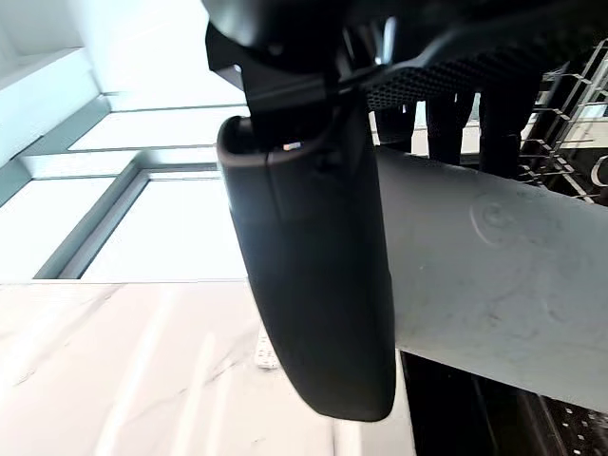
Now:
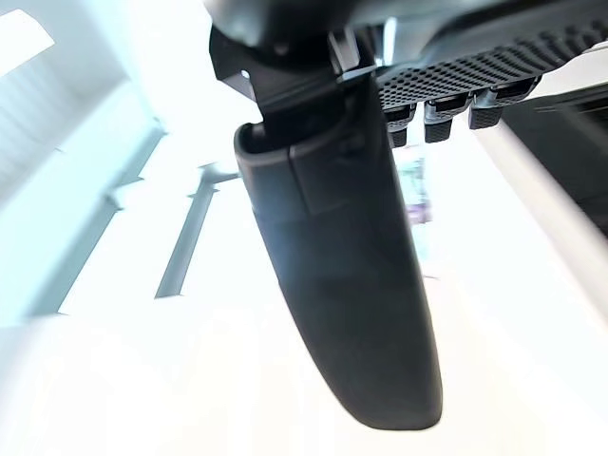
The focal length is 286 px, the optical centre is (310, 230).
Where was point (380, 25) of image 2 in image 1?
on the gripper
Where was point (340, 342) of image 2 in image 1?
on the gripper
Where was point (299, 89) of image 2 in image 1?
on the gripper
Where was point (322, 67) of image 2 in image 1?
on the gripper
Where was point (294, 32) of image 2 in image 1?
on the gripper
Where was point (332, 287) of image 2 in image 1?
on the gripper
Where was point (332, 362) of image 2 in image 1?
on the gripper
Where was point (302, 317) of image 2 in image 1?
on the gripper
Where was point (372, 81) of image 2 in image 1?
on the gripper
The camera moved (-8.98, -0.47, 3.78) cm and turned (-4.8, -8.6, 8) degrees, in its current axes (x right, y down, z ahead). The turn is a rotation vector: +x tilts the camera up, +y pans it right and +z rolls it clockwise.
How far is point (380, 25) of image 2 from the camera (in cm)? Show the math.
Same point in image 1: it moves with the camera, so can't triangulate
Depth ≈ 4.5 cm
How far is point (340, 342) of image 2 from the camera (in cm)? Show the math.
Same point in image 1: it moves with the camera, so can't triangulate
Depth ≈ 6.5 cm
